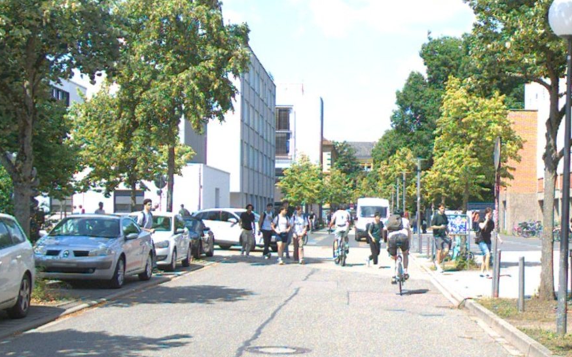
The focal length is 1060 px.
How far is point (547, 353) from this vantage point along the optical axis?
1101 centimetres

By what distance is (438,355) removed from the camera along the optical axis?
38.7 feet

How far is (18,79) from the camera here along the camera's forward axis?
17442mm

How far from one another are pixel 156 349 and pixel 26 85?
7000mm

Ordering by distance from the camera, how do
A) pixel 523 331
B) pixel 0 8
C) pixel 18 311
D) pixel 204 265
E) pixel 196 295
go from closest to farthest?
1. pixel 523 331
2. pixel 18 311
3. pixel 0 8
4. pixel 196 295
5. pixel 204 265

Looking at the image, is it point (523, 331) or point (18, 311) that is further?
point (18, 311)

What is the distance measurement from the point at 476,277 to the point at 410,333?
1360 cm

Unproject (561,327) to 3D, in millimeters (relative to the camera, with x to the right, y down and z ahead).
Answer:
(3319, 1718, 12461)

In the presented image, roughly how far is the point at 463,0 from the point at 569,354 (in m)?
9.28

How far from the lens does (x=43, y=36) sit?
59.1 ft

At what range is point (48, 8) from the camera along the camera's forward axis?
16.5 meters

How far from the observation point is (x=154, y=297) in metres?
19.8

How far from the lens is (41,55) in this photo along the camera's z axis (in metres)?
18.7

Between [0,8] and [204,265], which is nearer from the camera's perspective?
[0,8]

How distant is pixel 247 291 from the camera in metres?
21.7

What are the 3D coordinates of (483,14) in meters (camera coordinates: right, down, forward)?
(3.46, -2.74, 18.35)

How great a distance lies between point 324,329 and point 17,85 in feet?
23.6

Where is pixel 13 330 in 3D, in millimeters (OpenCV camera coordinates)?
(-3500, 1876, 13985)

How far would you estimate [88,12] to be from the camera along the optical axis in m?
17.5

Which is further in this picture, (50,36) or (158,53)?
(158,53)

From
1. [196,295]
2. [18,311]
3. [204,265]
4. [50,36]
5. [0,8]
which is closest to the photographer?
[18,311]

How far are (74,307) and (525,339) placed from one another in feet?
25.6

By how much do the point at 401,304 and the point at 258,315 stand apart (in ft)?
12.1
